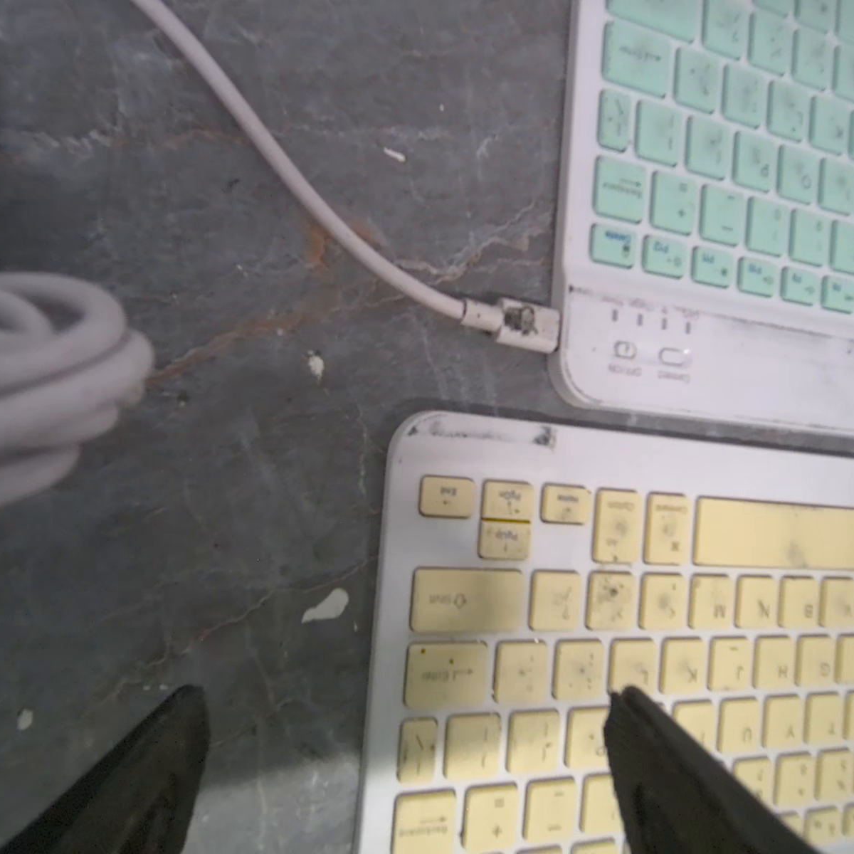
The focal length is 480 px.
The fingertips would come level with the green keyboard at [843, 161] after a forward move of 4.3 in.
To be level with the wireless keyboard at [805, 594], the gripper must still advance 1.9 in.
As shown by the wrist cam, the gripper reaches the green keyboard at [843, 161] in aim by moving up.
